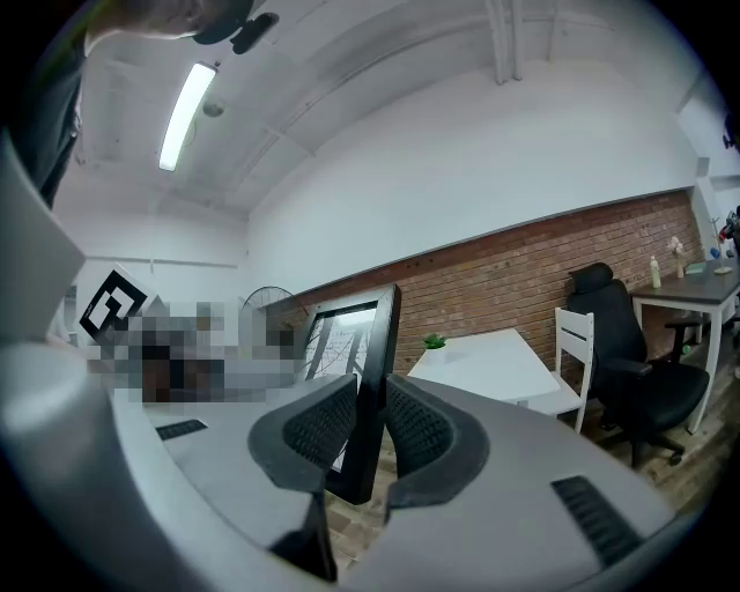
* **the surface at (507,252) camera distance:** 105 centimetres
* **the surface at (427,241) observed depth:** 121 centimetres
* **estimated depth of the surface at (375,216):** 141 centimetres
* **less depth (the surface at (267,259) vs the surface at (396,300)):** the surface at (396,300)
